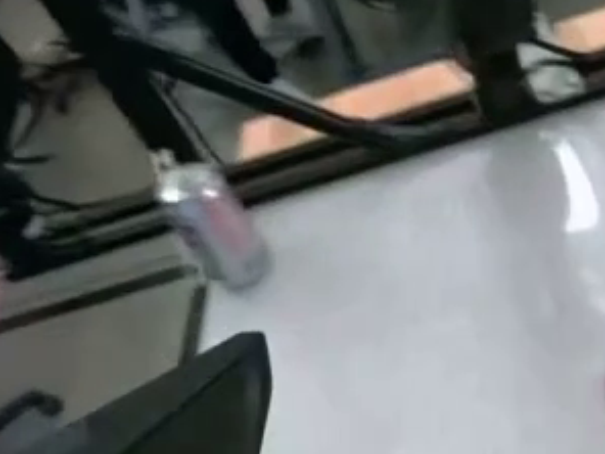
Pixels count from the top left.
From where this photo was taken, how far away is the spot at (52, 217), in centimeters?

Around 94.2 centimeters

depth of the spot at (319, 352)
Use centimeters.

Around 60.8 centimeters

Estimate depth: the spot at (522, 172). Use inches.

Around 26.2 inches

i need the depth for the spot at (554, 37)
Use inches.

Around 29.2 inches

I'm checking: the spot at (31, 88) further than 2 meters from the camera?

Yes

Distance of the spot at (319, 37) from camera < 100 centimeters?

No

